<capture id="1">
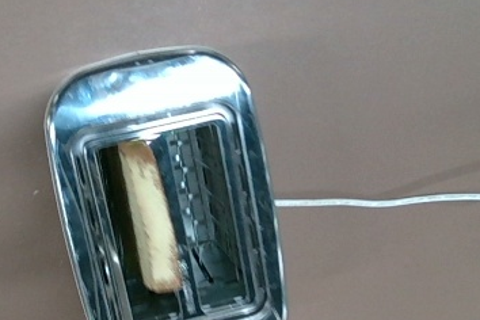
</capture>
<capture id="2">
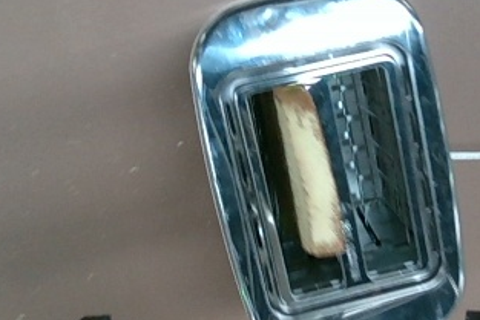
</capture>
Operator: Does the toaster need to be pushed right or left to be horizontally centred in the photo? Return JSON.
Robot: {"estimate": "left"}
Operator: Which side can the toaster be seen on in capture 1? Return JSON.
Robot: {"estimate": "left"}
